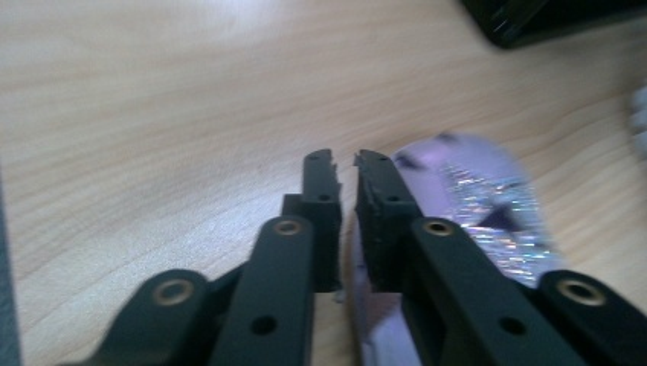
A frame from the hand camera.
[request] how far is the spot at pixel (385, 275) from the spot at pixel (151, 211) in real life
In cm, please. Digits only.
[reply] 10
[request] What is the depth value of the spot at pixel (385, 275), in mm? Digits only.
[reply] 85
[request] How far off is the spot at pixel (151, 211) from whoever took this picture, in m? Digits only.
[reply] 0.13
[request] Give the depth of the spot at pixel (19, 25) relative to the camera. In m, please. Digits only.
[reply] 0.15
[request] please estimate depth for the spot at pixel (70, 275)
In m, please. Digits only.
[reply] 0.12
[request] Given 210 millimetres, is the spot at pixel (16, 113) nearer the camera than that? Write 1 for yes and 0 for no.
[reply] 1
